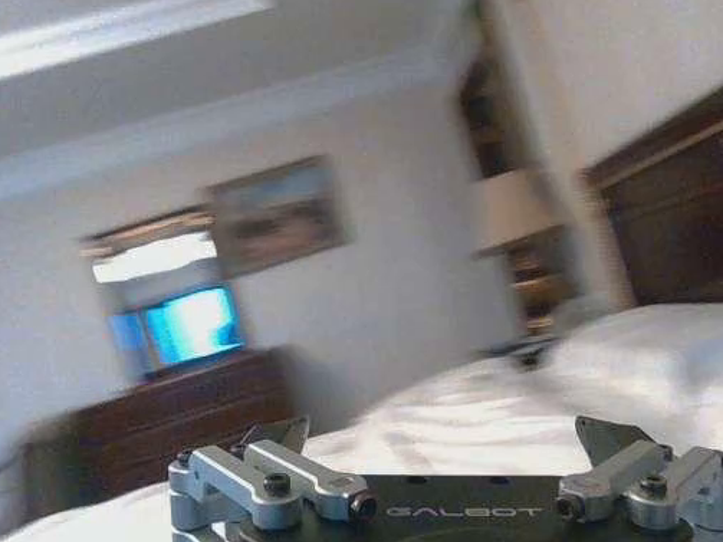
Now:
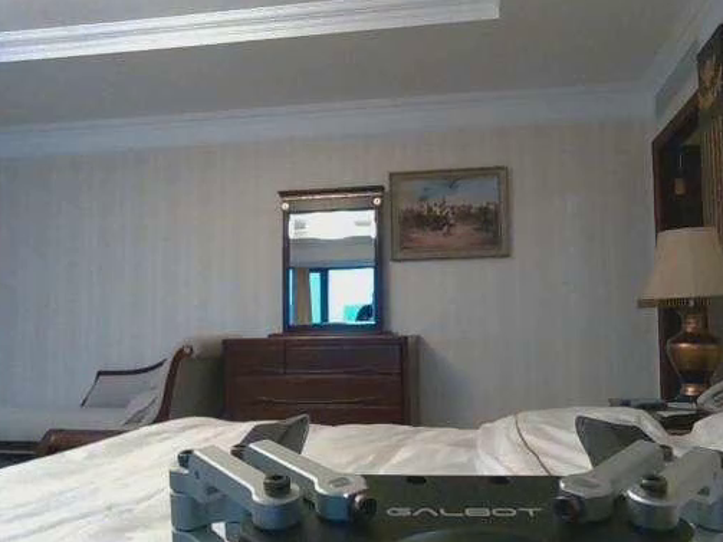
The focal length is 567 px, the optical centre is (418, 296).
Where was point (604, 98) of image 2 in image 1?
[398, 65]
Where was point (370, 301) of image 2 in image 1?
[225, 324]
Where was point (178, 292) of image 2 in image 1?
[3, 377]
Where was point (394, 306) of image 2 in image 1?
[251, 322]
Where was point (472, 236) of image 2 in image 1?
[308, 231]
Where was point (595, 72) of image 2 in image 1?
[383, 42]
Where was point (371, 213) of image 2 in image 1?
[205, 233]
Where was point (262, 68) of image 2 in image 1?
[22, 107]
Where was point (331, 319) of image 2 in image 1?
[186, 355]
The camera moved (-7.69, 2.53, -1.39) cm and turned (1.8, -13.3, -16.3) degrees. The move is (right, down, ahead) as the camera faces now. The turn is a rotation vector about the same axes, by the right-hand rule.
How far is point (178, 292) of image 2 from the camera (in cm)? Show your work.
Match in image 1: (3, 377)
Lens distortion: small
Corrected for the turn = (3, 377) rotated by (-1.8, 13.3, 16.3) degrees = (169, 296)
Shift in x = 169 - 178 = -9 px, too small to triangulate
Depth: about 396.5 cm
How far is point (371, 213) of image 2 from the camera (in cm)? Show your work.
Match in image 1: (205, 233)
Lens distortion: small
Corrected for the turn = (205, 233) rotated by (-1.8, 13.3, 16.3) degrees = (366, 218)
Shift in x = 366 - 371 = -5 px, too small to triangulate
Depth: about 380.2 cm
